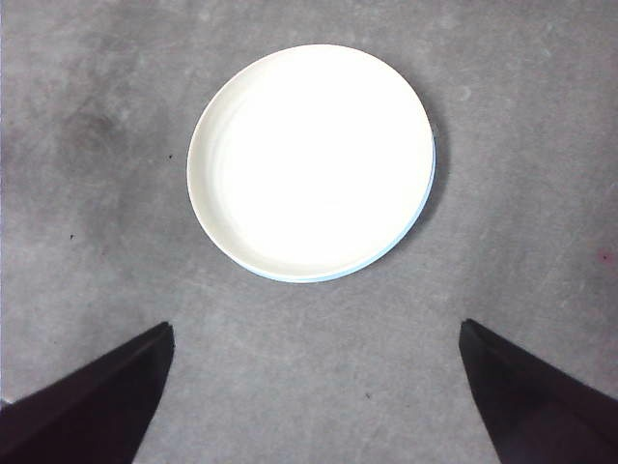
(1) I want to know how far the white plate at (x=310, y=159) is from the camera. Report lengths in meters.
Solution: 0.379
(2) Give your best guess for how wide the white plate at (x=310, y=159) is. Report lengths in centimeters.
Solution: 20.9
